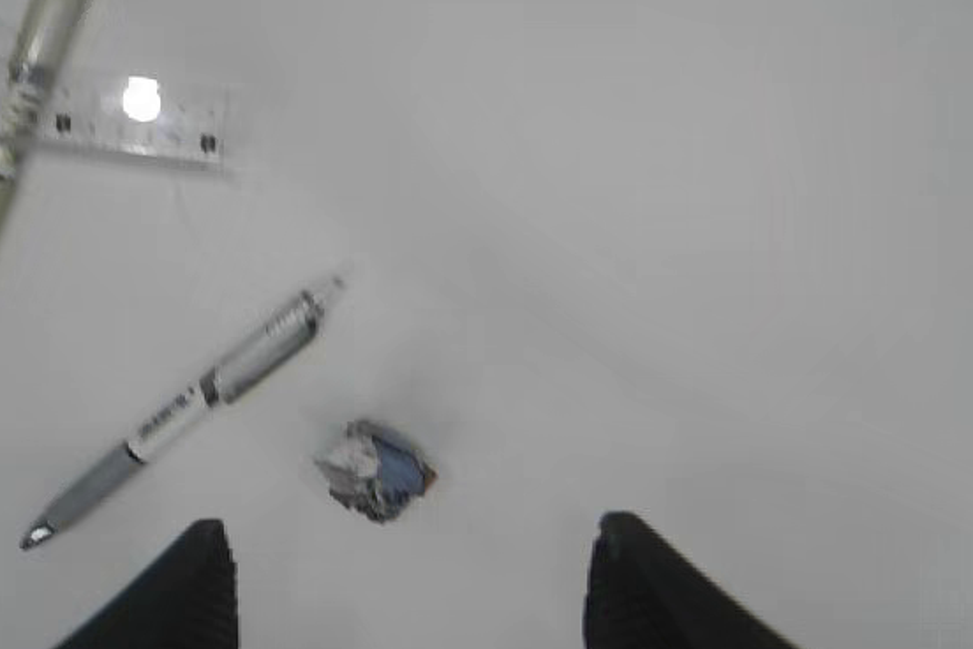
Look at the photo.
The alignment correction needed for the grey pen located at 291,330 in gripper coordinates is 3.6 centimeters left and 4.2 centimeters down.
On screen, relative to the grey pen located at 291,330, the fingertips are lower.
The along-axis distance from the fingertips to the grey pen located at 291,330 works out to 18.0 centimeters.
